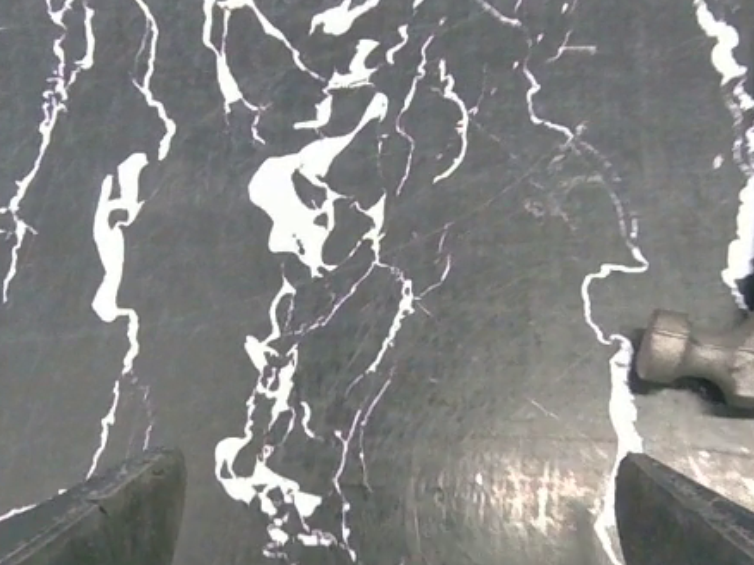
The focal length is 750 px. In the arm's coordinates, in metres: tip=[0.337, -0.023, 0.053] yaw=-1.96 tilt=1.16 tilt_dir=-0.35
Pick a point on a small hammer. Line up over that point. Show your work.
Small hammer: at (753, 359)
Where the gripper would land: (413, 494)
Error right in the image ≈ 0.081 m
Error up in the image ≈ 0.028 m
Image right, in the arm's axes = (cos(yaw), sin(yaw)) = (cos(-1.96), sin(-1.96)) = (-0.379, -0.925)
Image up, in the arm's axes = (-sin(yaw), cos(yaw)) = (0.925, -0.379)
Move = error right × image right + error up × image up = 0.081 × (-0.379, -0.925) + 0.028 × (0.925, -0.379) = (-0.005, -0.086) m
New position = tip + move = (0.337, -0.023) + (-0.005, -0.086) = (0.332, -0.109) m
Length of the move = √((-0.005)² + (-0.086)²) = 0.086 m
Lined up before moving (within 0.02 m)? 0.086 ≥ 0.02, so no
